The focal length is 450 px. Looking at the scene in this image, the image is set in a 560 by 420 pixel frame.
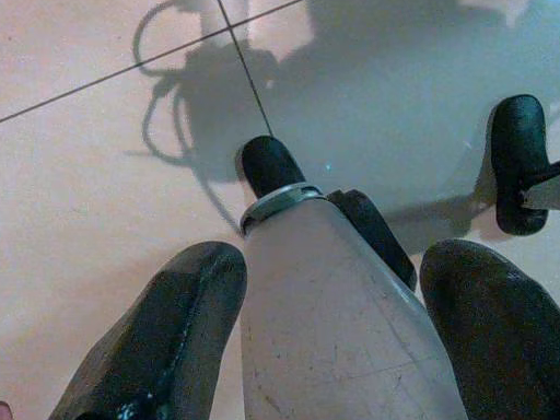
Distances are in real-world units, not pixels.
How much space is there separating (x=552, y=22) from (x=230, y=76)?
1.407 ft

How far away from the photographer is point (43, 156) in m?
0.599

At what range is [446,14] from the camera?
1.850ft

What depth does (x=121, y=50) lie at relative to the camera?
22.46 inches

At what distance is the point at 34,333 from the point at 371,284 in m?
0.656

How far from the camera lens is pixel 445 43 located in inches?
22.47

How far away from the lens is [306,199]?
32.9cm

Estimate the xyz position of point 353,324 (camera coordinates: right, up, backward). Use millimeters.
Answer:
(23, -36, -136)

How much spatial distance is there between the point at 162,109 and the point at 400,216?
0.355 meters

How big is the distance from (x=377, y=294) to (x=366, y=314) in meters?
0.012

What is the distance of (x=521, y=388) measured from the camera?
6.4 cm

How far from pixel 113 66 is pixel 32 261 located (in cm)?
29.4

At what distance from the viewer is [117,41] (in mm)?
568

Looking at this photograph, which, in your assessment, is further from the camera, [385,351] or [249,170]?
[249,170]

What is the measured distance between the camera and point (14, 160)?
601mm

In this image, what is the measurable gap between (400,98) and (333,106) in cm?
9.1

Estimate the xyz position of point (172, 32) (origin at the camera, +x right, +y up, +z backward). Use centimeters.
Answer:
(-13.5, 22.3, -56.7)

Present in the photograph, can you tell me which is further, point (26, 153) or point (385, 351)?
point (26, 153)

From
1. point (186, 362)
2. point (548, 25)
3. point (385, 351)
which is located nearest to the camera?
point (186, 362)

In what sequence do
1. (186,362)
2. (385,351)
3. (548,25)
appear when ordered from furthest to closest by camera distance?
(548,25) → (385,351) → (186,362)

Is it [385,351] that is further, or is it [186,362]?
[385,351]

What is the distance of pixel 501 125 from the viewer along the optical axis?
1.928 feet

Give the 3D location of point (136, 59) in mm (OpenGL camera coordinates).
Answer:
(-182, 190, -573)
